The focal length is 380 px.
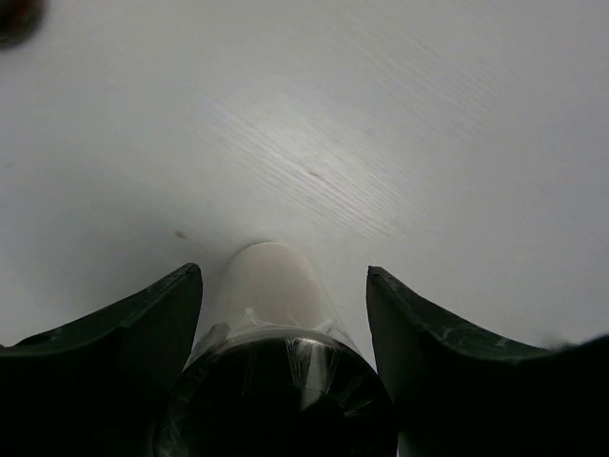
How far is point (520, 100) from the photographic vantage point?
0.28 meters

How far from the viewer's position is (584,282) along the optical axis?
0.31 meters

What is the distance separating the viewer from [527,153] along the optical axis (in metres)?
0.29

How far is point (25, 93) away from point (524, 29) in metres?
0.35

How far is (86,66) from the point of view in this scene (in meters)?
0.23

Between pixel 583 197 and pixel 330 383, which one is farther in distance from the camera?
pixel 583 197

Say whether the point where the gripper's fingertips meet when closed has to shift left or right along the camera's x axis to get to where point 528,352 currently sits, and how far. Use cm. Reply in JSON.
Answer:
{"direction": "right", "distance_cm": 4.6}

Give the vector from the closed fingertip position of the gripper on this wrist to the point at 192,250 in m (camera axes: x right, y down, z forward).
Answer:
(-0.066, -0.004, 0.106)

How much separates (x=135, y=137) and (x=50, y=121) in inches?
2.04

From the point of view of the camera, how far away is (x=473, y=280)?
29.1 cm

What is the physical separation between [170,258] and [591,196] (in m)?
0.33

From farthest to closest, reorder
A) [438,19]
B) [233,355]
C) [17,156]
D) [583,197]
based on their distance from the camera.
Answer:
[583,197], [438,19], [17,156], [233,355]

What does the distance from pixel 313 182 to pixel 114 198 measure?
5.26 inches

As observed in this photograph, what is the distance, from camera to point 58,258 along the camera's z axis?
0.24 m

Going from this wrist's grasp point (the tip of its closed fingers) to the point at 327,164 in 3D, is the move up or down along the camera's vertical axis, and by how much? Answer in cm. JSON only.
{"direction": "up", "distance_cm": 6.5}

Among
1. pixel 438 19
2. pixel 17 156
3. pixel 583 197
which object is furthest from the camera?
pixel 583 197

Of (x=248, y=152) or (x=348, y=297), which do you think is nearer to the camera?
(x=248, y=152)

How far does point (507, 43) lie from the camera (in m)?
0.28

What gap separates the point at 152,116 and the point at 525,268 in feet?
0.99

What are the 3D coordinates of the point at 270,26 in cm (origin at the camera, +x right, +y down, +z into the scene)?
(-1.8, -13.8, 24.8)

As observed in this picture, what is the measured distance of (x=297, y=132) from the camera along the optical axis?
0.26 meters

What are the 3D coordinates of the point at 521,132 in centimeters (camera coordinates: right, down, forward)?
(17.3, -7.6, 28.4)

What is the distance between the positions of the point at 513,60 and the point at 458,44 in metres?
0.05

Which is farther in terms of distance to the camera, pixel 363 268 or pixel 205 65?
pixel 363 268

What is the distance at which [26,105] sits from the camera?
231mm

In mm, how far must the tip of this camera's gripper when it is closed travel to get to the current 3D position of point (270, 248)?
104

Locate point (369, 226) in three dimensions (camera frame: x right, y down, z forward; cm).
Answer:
(5.3, -0.4, 27.3)
